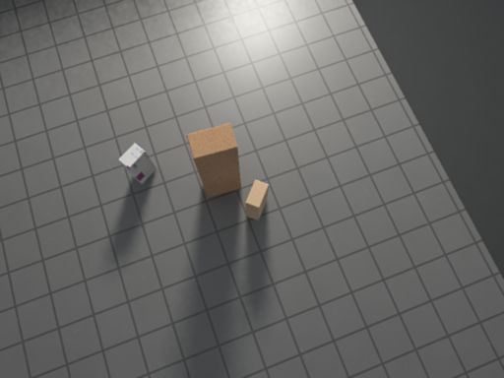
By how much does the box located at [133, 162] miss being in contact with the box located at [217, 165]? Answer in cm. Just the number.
7.7

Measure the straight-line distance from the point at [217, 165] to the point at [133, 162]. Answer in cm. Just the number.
13.7

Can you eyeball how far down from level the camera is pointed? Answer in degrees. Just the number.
73

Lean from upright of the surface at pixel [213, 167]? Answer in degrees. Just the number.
0

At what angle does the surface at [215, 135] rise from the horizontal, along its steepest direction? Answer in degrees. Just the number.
0

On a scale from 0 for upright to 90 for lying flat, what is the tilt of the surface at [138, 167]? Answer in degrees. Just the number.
0

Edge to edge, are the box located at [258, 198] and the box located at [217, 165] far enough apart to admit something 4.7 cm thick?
no

